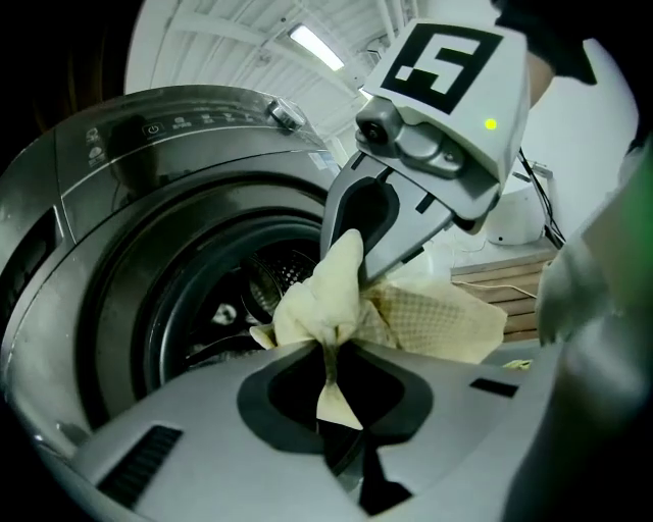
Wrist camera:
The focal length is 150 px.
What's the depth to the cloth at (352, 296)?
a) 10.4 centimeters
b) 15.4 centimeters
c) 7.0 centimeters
a) 10.4 centimeters
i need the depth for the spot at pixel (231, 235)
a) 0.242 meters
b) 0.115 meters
b) 0.115 meters
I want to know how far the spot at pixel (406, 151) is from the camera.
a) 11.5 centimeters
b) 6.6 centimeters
b) 6.6 centimeters
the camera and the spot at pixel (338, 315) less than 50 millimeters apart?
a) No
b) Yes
a) No
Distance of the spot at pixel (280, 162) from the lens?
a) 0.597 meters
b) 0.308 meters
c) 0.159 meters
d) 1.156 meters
c) 0.159 meters
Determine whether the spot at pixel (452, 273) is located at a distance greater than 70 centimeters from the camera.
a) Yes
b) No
a) Yes
